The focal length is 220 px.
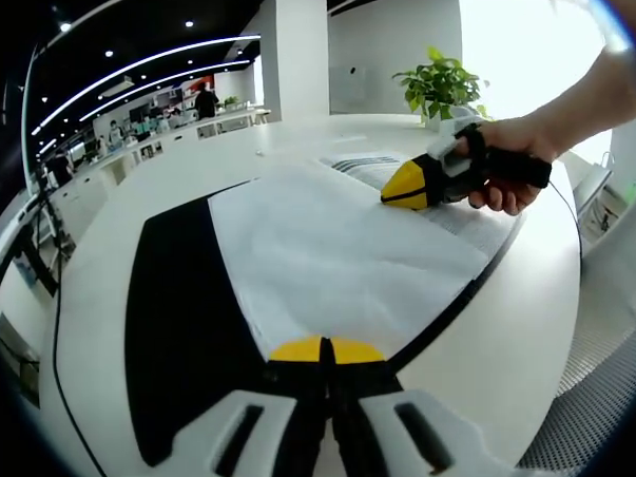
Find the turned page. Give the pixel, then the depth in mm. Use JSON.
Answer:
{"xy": [335, 259], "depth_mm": 176}

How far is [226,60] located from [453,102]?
674.0 centimetres

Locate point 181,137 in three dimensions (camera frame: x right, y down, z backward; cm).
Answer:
(-134.8, -98.3, -172.3)

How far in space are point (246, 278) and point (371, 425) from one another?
0.142 meters

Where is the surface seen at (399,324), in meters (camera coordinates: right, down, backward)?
(0.050, 0.053, -0.123)

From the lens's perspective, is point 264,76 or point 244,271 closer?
point 244,271

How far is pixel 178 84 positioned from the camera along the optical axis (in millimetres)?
4240

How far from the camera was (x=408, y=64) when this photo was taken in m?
1.969

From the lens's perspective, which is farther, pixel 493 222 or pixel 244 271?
pixel 493 222

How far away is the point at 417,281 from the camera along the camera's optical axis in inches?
5.82

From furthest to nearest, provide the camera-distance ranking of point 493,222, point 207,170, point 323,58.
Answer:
point 323,58 → point 207,170 → point 493,222

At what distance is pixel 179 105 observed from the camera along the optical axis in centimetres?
333.3

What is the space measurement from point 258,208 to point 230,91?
22.630ft

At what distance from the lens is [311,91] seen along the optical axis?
8.003 feet

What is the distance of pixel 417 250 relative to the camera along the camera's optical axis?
0.564 ft

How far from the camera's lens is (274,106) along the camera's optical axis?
8.055 ft

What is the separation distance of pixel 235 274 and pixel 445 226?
0.198 meters

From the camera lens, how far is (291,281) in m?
0.160
